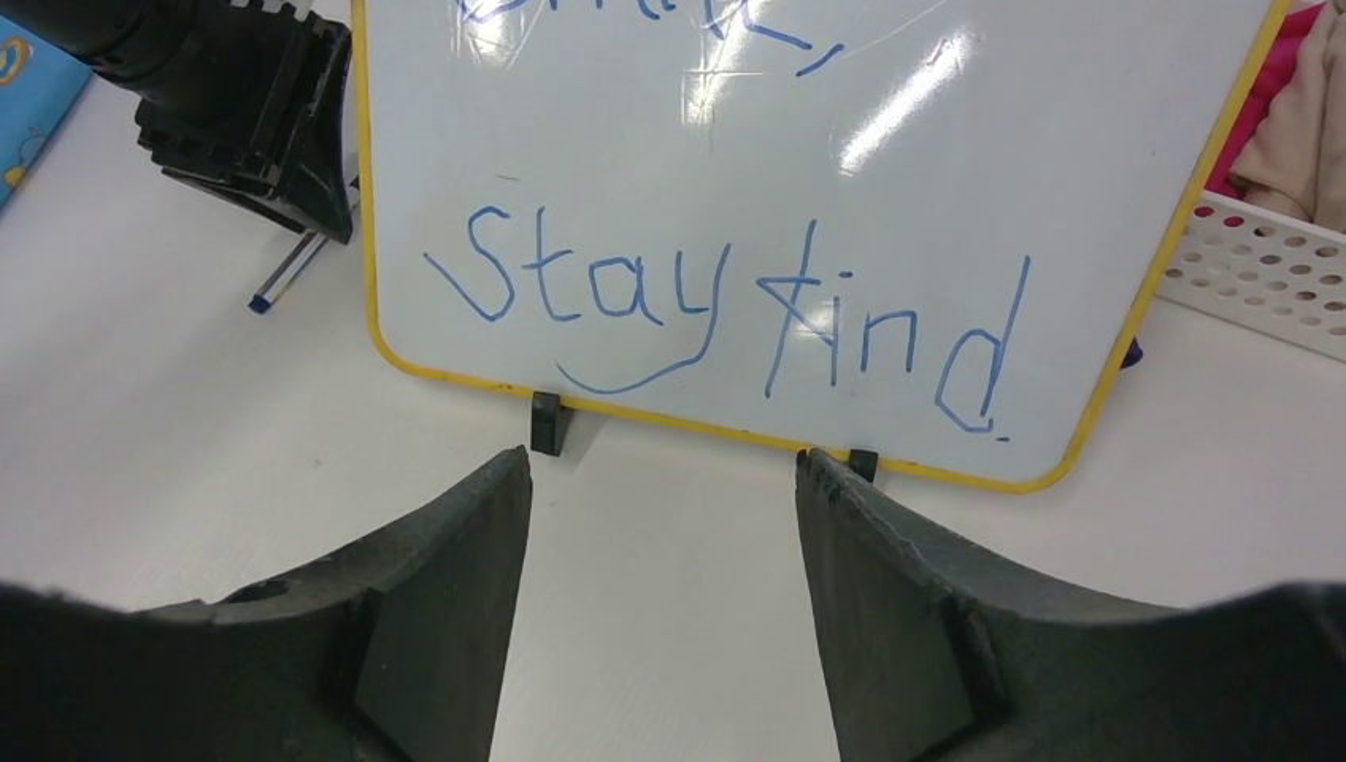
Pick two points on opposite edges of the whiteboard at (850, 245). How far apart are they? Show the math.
True size ≈ 34.9 cm
Edges: (367, 245), (1170, 245)
Size in the image = 1170 - 367 = 803 px
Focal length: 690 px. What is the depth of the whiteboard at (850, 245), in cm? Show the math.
Distance = focal length × true size / size in the image = 690 × 34.9 / 803 = 30.0 cm
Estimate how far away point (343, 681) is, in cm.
6.2
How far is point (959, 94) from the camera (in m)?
0.262
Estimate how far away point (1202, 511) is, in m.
0.351
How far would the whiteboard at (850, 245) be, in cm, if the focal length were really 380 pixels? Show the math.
Distance = focal length × true size / size in the image = 380 × 34.9 / 803 = 16.5 cm
